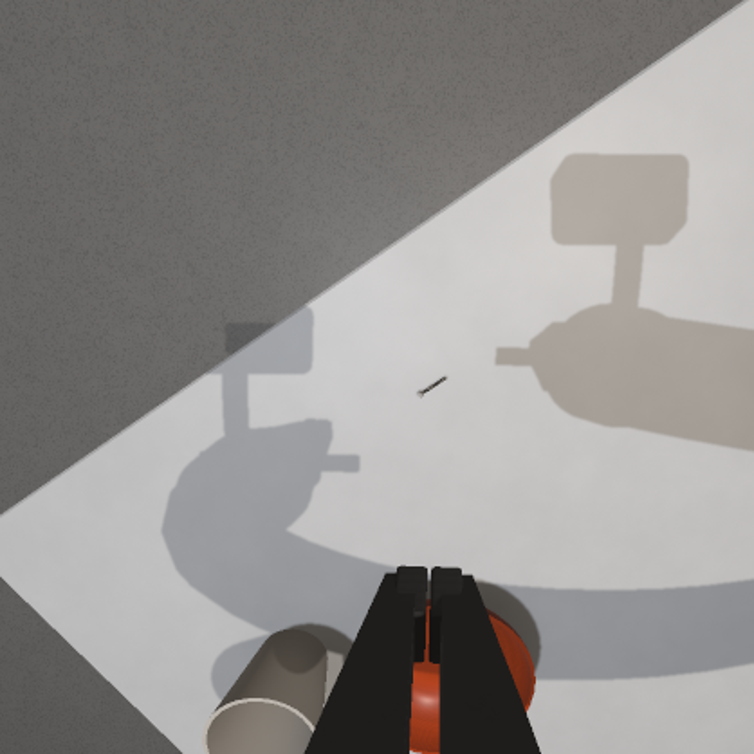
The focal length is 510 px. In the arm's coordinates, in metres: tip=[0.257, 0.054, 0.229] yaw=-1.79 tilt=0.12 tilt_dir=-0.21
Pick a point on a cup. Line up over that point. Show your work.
Cup: pixel (264, 727)
Spot straight below the gripper: (435, 368)
Gap right in the image ≈ -0.131 m
Gap up in the image ≈ -0.289 m
Image right, in the arm's axes = (cos(yaw), sin(yaw)) = (cos(-1.79), sin(-1.79)) = (-0.217, -0.976)
Image up, in the arm's axes = (-sin(yaw), cos(yaw)) = (0.976, -0.217)
Move = gap right · image right + gap up · image up = -0.131 · (-0.217, -0.976) + (-0.289) · (0.976, -0.217) = (-0.254, 0.191) m
Goal = tip + move = (0.257, 0.054) + (-0.254, 0.191) = (0.003, 0.245) m
Length of the move = √((-0.254)² + 0.191²) = 0.318 m
Already lined up (within 0.02 m)? 0.318 ≥ 0.02, so no
